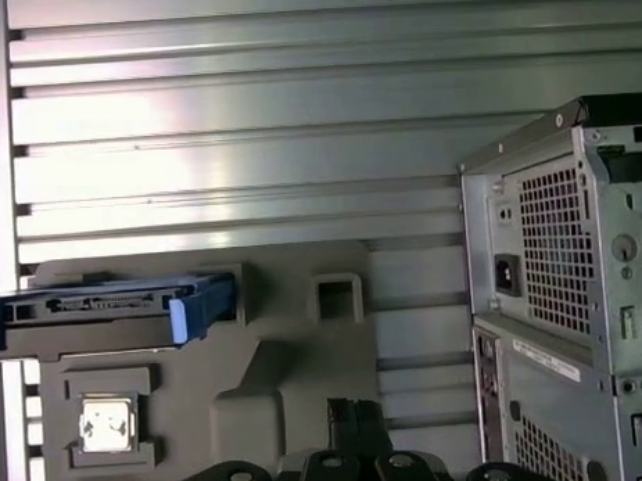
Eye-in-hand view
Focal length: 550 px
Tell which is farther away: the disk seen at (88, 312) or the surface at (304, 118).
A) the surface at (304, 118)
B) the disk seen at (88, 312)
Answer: A
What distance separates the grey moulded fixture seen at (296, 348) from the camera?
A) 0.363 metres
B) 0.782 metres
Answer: A
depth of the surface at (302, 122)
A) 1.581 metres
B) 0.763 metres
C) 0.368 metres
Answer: C
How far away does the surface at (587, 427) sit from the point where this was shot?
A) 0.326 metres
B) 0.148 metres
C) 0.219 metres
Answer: C
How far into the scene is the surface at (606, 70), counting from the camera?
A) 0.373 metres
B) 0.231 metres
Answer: A
